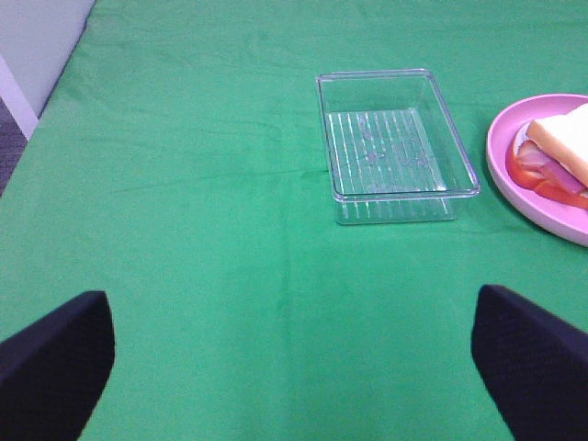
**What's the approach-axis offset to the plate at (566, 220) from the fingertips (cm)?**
29.8 cm from the fingertips.

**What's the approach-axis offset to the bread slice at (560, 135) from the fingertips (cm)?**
32.1 cm from the fingertips.

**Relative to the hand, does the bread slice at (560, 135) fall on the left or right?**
The answer is right.

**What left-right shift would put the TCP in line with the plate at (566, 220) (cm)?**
Close to 26.7 cm to the right.

